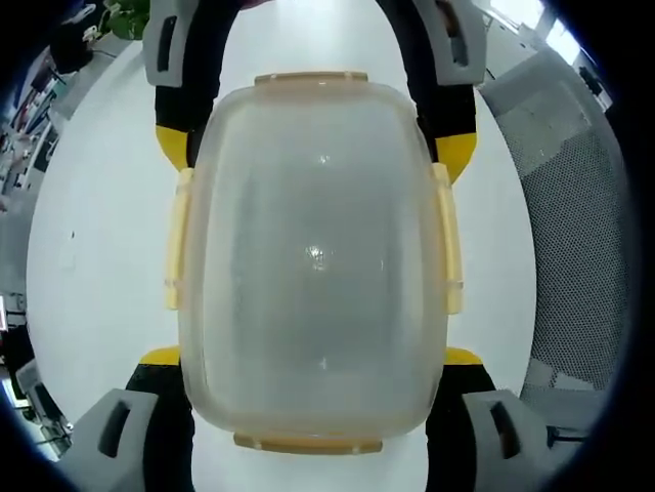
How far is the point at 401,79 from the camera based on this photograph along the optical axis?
0.580ft

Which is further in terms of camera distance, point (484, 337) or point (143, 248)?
point (143, 248)

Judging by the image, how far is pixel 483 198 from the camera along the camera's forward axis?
0.151 m

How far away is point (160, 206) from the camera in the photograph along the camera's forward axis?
0.514 ft

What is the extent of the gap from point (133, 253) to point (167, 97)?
0.160 metres

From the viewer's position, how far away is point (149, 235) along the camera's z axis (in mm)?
153

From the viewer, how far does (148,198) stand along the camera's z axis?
15.9 centimetres

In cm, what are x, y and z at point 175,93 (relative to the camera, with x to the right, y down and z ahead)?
(-6.4, -6.8, 6.1)

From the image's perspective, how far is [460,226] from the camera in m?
0.147

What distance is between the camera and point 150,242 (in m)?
0.151

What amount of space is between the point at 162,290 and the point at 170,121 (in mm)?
134

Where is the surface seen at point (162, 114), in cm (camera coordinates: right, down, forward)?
(-7.6, -6.5, 6.8)

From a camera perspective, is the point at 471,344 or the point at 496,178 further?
the point at 496,178

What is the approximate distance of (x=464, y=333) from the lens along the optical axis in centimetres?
13.2

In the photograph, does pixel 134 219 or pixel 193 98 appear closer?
pixel 193 98

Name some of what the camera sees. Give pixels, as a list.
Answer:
- yellow latches (176, 241)
- white table (92, 256)
- clear plastic food container (312, 256)

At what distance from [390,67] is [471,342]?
0.979 feet

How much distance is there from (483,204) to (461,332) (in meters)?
0.111
